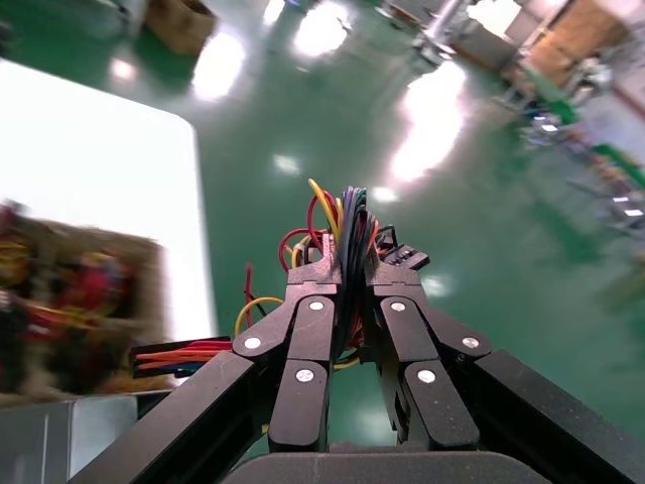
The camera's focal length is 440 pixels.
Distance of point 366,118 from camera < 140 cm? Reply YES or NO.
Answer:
NO.
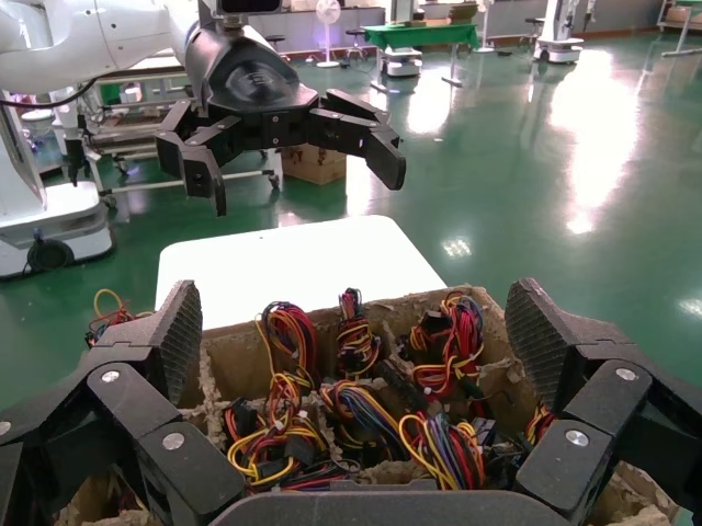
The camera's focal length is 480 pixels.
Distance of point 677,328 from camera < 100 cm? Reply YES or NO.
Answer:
NO.
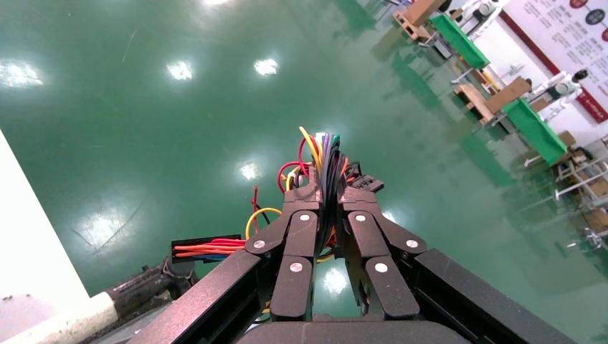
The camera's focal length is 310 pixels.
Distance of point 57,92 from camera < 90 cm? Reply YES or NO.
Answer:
NO.
